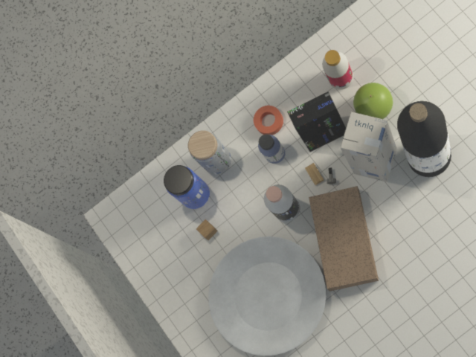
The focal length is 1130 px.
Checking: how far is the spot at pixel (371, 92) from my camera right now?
Approx. 2.26 m
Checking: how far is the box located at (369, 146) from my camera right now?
Approx. 2.10 m
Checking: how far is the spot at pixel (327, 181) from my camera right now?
Approx. 2.30 m
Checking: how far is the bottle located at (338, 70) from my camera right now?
Approx. 2.25 m
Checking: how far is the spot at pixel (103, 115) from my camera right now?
Approx. 3.13 m
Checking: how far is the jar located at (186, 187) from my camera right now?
Approx. 2.23 m
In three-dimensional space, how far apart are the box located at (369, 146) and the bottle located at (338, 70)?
Approx. 0.23 m
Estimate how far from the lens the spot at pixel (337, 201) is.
Approx. 2.26 m
